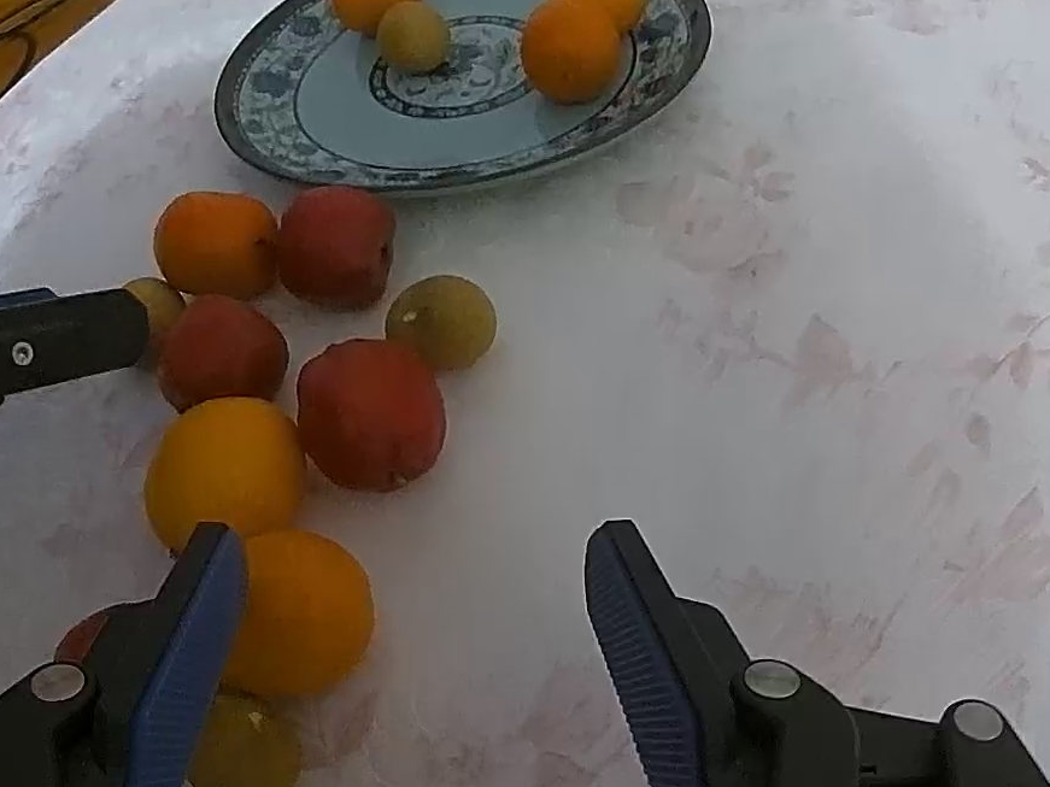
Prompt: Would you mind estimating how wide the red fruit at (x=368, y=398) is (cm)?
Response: 3.0 centimetres.

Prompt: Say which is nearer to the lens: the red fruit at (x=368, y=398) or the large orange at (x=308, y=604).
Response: The large orange.

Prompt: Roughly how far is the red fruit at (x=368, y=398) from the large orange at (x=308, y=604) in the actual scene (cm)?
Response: 4.4 centimetres.

